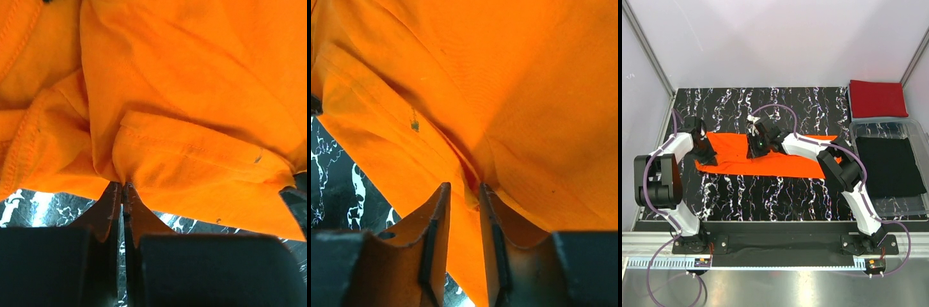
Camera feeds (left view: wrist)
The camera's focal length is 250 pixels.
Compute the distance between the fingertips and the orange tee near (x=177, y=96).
0.061 metres
